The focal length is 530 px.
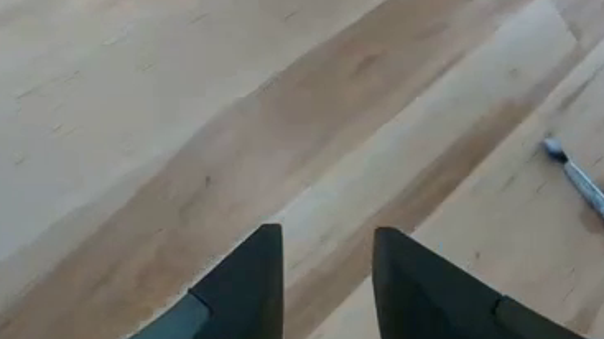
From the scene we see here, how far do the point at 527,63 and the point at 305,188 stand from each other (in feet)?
0.483

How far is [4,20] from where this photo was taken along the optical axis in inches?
6.91

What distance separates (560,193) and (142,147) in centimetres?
20.7

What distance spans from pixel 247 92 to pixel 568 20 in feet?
0.653

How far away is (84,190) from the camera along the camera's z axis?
178mm

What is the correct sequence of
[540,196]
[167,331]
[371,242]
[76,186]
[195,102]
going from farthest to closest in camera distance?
[540,196] → [371,242] → [195,102] → [76,186] → [167,331]

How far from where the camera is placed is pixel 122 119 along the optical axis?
187 mm

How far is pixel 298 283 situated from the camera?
20.5cm

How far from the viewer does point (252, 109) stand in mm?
209

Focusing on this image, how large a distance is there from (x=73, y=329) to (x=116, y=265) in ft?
0.078

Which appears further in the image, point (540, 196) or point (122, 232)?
point (540, 196)

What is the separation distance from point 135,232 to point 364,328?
0.097 m

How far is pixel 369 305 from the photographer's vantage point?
8.53 inches

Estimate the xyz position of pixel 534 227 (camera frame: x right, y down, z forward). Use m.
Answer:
(0.112, 0.028, 0.261)

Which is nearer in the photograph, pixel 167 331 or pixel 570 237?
pixel 167 331

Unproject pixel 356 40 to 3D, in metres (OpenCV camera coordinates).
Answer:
(0.024, -0.057, 0.235)

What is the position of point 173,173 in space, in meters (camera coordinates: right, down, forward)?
(-0.046, 0.001, 0.191)

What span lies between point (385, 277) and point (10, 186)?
0.131 metres

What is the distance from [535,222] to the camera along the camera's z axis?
26.2 centimetres

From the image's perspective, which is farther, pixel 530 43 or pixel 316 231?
pixel 530 43

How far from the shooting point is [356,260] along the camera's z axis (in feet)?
0.713

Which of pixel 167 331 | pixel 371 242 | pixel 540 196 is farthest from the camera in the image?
pixel 540 196

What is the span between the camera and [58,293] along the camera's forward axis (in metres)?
0.169
